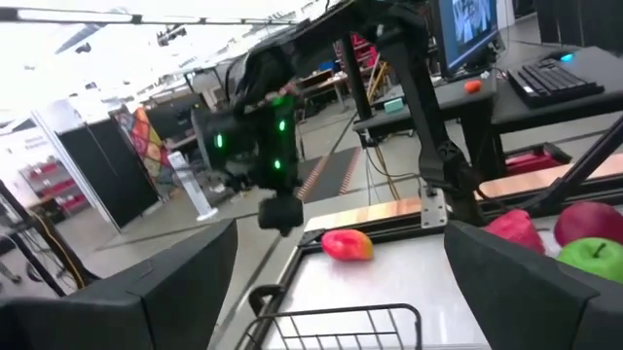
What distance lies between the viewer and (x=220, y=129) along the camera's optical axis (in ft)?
1.237

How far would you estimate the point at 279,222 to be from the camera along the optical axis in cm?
42.1

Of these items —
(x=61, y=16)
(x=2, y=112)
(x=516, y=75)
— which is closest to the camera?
(x=516, y=75)

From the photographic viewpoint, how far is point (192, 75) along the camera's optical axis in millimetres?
4778

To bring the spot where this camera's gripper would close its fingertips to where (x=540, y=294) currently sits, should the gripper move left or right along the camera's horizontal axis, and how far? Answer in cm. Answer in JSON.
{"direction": "right", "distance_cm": 3.9}

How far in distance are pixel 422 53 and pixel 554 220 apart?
0.363 m

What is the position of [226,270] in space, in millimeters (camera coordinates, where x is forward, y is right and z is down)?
(96, -27, 28)

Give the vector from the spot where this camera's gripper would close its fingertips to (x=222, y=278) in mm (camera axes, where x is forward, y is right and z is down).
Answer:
(-17, -37, 11)

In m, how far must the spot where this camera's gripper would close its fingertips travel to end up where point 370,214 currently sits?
0.701

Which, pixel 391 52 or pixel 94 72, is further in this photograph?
pixel 94 72

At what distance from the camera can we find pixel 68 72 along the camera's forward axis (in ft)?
13.580

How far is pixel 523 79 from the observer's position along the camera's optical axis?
1.006 meters

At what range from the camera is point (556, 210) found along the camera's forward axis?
541 millimetres

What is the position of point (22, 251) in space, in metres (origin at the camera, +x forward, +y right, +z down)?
(2.512, -2.345, 0.591)

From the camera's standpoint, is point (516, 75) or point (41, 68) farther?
point (41, 68)

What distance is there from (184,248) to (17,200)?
11.166 feet

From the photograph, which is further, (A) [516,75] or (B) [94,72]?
(B) [94,72]

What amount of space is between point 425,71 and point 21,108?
5.117 metres

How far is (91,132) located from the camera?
170.56 inches

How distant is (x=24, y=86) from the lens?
12.621 feet

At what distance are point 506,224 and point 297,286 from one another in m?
0.402

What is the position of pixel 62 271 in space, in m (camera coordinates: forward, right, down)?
(2.815, -2.271, 0.848)

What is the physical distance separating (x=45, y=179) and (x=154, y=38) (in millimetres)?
2508

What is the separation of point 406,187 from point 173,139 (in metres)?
2.845

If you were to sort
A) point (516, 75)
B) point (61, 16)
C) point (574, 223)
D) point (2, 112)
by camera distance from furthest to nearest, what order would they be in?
point (2, 112)
point (61, 16)
point (516, 75)
point (574, 223)

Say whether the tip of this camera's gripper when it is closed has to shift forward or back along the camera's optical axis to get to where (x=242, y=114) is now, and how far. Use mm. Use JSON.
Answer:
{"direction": "forward", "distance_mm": 284}

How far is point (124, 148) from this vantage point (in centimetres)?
468.5
